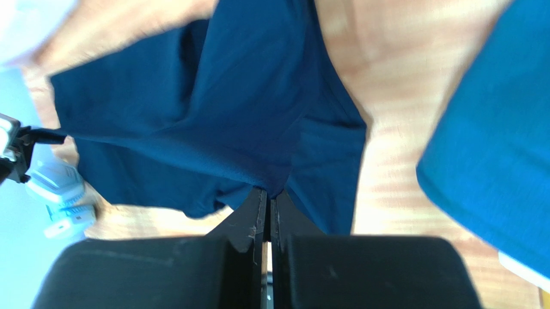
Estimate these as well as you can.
1. So how far away from us is the spot at pixel (342,15) in this picture, in cm? Leave out the unit.
25.6
2. So how far away from us is the spot at pixel (421,121) in this picture, in cm? Leave out the unit.
24.7
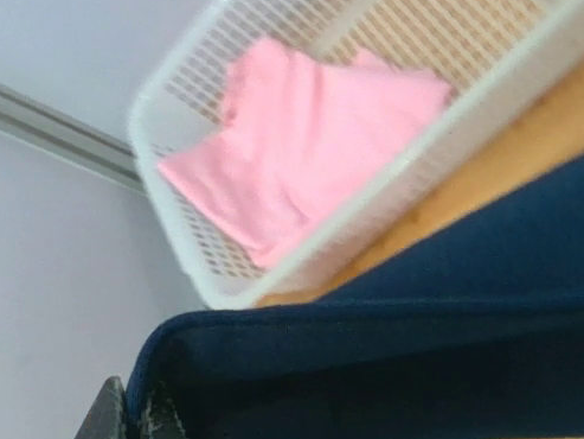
3. So how far away from us is the spot at pixel (314,108) in this picture, in cm? Leave out the unit.
68.0
4. So how far away from us is the spot at pixel (502,94) in this picture, in cm? Leave out the unit.
54.6
